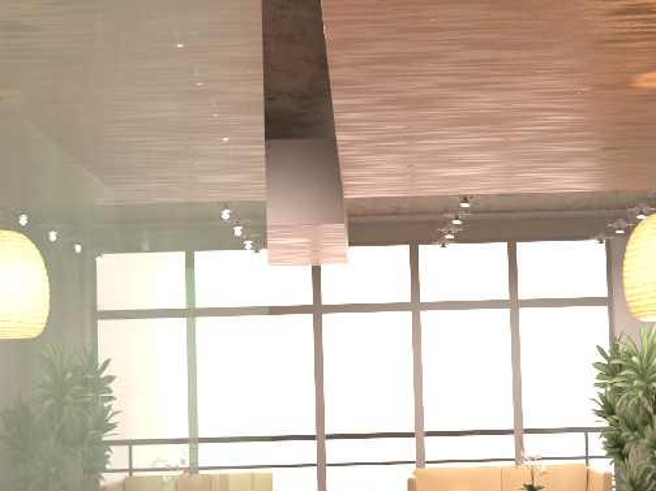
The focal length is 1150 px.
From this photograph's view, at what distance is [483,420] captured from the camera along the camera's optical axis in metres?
11.7

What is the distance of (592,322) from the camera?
11808 millimetres

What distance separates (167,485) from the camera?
0.64 m

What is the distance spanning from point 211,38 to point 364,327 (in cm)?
1101

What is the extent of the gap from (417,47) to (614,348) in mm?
7404

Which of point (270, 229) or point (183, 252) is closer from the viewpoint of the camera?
point (183, 252)

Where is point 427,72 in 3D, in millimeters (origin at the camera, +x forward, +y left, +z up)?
(4809, -411, 711)

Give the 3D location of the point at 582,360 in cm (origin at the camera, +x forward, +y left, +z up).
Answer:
(1176, -263, -118)

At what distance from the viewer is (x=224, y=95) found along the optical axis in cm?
100

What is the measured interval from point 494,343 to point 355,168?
556 centimetres

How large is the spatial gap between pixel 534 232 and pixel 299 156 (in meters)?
4.88

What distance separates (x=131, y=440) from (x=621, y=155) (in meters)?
6.22

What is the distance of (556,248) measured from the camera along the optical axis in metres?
11.9

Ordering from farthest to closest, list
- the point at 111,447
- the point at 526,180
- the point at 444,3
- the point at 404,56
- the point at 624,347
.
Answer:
1. the point at 624,347
2. the point at 526,180
3. the point at 404,56
4. the point at 444,3
5. the point at 111,447

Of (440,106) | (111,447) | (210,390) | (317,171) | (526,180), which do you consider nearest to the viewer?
(111,447)

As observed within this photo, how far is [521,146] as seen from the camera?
6208 millimetres

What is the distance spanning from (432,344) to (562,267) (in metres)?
1.58

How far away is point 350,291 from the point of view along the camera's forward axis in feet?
39.2

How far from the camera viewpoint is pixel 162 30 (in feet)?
2.27

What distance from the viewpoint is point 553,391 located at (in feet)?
38.5

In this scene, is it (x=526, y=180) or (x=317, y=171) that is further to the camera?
(x=317, y=171)

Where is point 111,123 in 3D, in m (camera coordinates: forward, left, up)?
(0.54, 0.10, 0.06)
